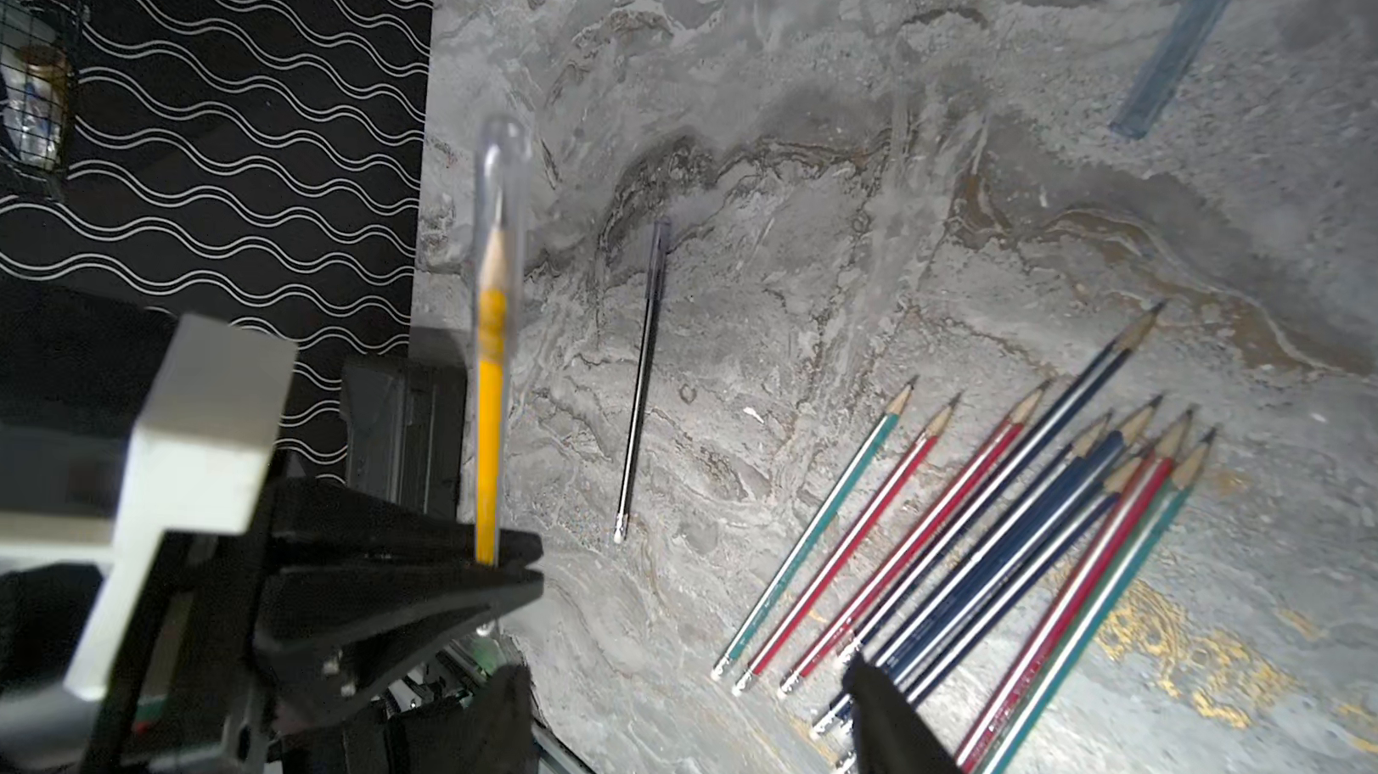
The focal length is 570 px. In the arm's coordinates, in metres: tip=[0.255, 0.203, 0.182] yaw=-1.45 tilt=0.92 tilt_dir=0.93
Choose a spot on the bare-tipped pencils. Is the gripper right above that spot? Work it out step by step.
Bare-tipped pencils: pixel (1008, 540)
Spot straight below the gripper: (1007, 564)
Offset right in the image ≈ 0.001 m
Offset up in the image ≈ 0.008 m
Image right, in the arm's axes = (cos(yaw), sin(yaw)) = (cos(-1.45), sin(-1.45)) = (0.121, -0.993)
Image up, in the arm's axes = (-sin(yaw), cos(yaw)) = (0.993, 0.121)
Move = offset right * image right + offset up * image up = 0.001 * (0.121, -0.993) + 0.008 * (0.993, 0.121) = (0.008, 0.000) m
New position = tip + move = (0.255, 0.203) + (0.008, 0.000) = (0.263, 0.203) m
Length of the move = sqrt(0.008^2 + 0.000^2) = 0.008 m
Lined up (within 0.02 m)? 0.008 < 0.02, so yes
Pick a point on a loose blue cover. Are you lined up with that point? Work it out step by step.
Loose blue cover: pixel (1182, 45)
Spot straight below the gripper: (1007, 564)
Offset right in the image ≈ 0.064 m
Offset up in the image ≈ 0.168 m
Image right, in the arm's axes = (cos(yaw), sin(yaw)) = (cos(-1.45), sin(-1.45)) = (0.121, -0.993)
Image up, in the arm's axes = (-sin(yaw), cos(yaw)) = (0.993, 0.121)
Move = offset right * image right + offset up * image up = 0.064 * (0.121, -0.993) + 0.168 * (0.993, 0.121) = (0.175, -0.043) m
New position = tip + move = (0.255, 0.203) + (0.175, -0.043) = (0.430, 0.160) m
Length of the move = sqrt(0.175^2 + (-0.043)^2) = 0.180 m
Lined up (within 0.02 m)? 0.180 >= 0.02, so no
